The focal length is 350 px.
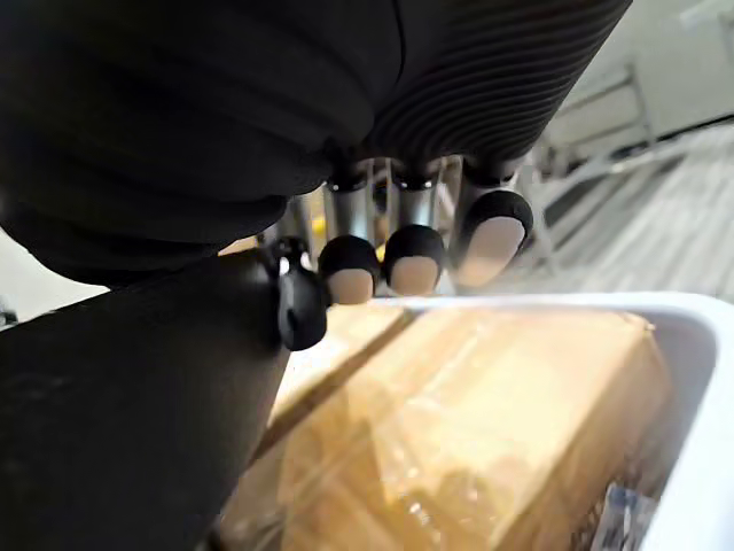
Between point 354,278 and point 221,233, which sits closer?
point 221,233

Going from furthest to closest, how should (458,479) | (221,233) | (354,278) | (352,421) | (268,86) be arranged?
1. (352,421)
2. (458,479)
3. (354,278)
4. (221,233)
5. (268,86)

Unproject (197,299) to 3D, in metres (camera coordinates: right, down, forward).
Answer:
(-0.031, 0.002, 0.068)

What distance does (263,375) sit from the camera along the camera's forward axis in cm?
8.2

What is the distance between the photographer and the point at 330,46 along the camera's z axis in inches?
2.00

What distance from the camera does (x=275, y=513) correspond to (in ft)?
0.594

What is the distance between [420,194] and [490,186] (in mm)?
20

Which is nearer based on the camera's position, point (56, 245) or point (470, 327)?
point (56, 245)

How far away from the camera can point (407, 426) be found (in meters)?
0.197

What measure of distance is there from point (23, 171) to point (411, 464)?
0.178 m

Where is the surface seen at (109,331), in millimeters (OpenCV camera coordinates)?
(-38, 6, 52)

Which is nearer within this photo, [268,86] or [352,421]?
[268,86]

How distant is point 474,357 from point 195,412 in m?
0.191

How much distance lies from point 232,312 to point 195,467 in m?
0.030

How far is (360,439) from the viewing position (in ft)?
0.673

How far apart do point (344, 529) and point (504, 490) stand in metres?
0.072

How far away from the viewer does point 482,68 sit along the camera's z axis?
62 mm

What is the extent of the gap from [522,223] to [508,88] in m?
0.039

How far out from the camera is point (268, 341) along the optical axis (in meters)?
0.087

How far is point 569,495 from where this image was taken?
0.145m

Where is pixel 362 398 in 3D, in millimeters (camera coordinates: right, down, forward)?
(2, 76, 239)

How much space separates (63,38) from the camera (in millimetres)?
41

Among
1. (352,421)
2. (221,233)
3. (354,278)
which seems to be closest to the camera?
(221,233)
